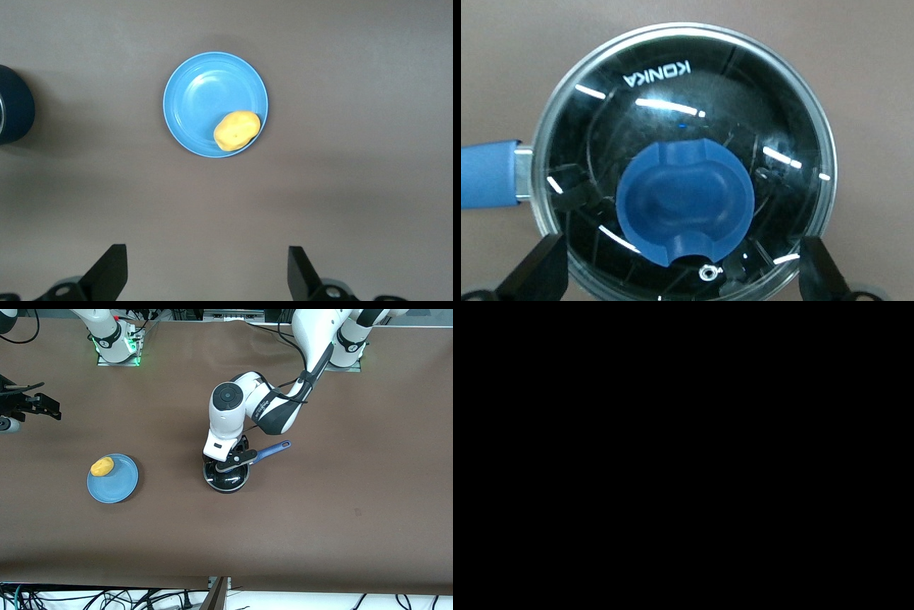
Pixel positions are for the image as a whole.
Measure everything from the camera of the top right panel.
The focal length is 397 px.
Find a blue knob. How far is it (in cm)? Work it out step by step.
Location: (684, 201)
Endpoints: (616, 209), (754, 195)
Apparent size = sqrt((754 - 616)^2 + (209 - 195)^2) = 139 px
True size ≈ 6.3 cm
Distance from the camera = focal length * true size / apparent size = 397 * 6.3 / 139 = 18.0 cm
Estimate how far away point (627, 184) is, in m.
0.176
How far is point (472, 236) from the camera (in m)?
0.303
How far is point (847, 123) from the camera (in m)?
0.316
